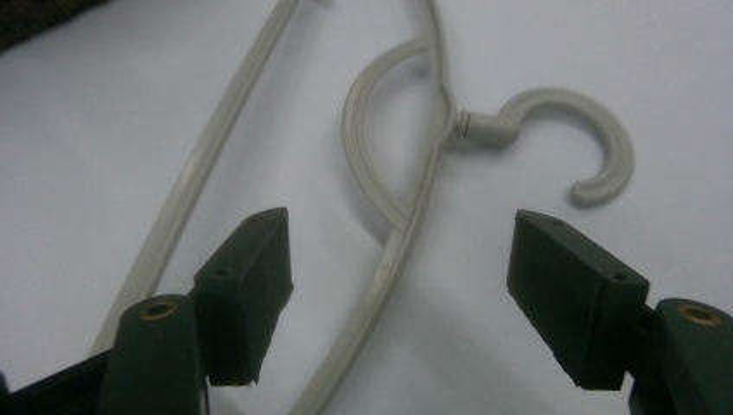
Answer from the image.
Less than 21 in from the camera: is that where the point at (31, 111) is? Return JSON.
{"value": true}
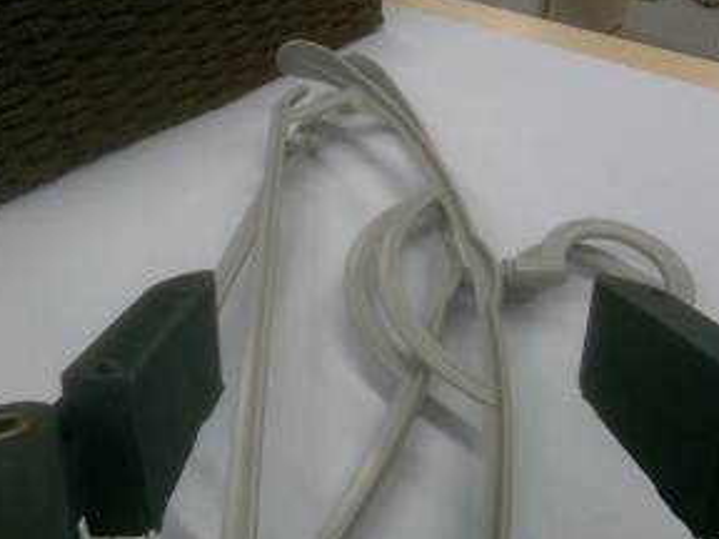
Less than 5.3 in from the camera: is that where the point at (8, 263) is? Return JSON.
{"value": false}
